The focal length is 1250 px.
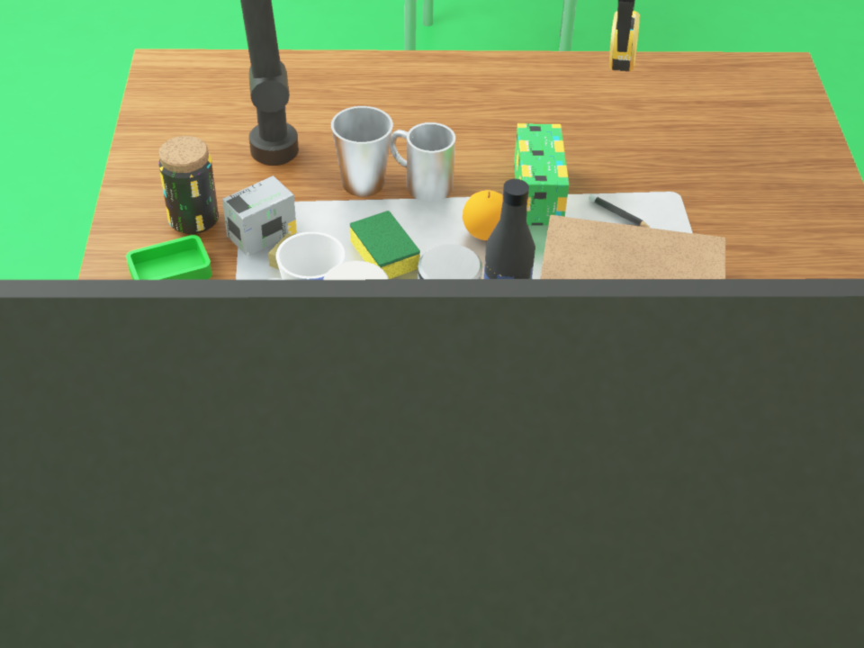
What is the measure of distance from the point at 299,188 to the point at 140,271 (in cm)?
26.8

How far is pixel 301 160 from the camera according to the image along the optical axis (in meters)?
1.842

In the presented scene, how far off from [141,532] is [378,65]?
3.437 feet

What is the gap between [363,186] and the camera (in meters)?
1.771

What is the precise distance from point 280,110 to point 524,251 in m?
0.487

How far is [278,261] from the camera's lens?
156.0 centimetres

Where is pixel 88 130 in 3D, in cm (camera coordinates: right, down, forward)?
(-85.2, -47.9, 310.2)

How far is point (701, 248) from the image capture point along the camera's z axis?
1.643m

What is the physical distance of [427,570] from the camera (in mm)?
1250

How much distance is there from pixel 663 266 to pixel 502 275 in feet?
0.784

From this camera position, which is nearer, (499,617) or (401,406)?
(401,406)

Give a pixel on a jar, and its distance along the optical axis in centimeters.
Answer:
(188,184), 165.5 centimeters

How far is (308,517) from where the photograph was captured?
3.871ft

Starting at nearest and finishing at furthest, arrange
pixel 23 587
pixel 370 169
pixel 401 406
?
pixel 401 406
pixel 23 587
pixel 370 169

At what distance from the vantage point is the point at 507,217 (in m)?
1.467

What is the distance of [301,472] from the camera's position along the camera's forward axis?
1.130 metres

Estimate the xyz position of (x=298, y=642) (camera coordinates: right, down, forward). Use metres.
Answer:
(-0.144, 0.342, 1.344)

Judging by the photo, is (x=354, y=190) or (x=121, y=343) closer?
(x=121, y=343)
